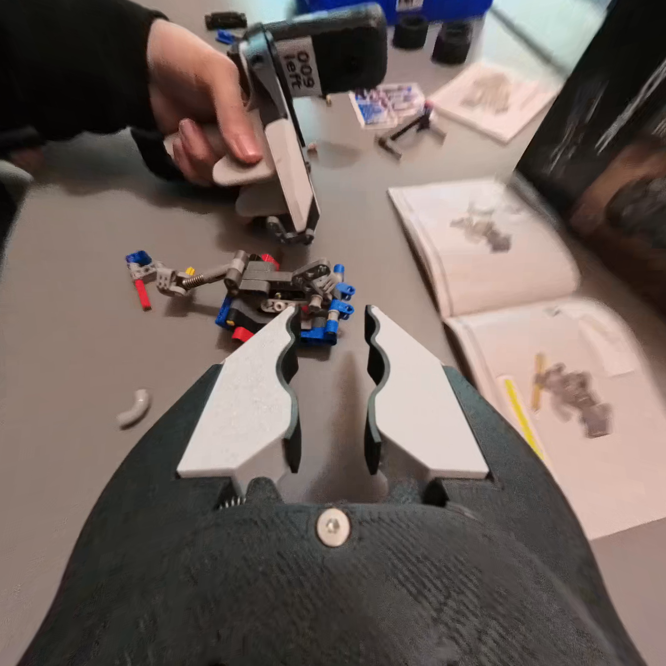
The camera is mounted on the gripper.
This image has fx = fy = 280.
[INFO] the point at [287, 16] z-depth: 42 centimeters
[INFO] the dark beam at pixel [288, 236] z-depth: 17 centimeters
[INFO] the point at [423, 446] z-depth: 7 centimeters
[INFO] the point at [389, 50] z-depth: 38 centimeters
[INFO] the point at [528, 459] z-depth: 6 centimeters
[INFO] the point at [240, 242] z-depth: 22 centimeters
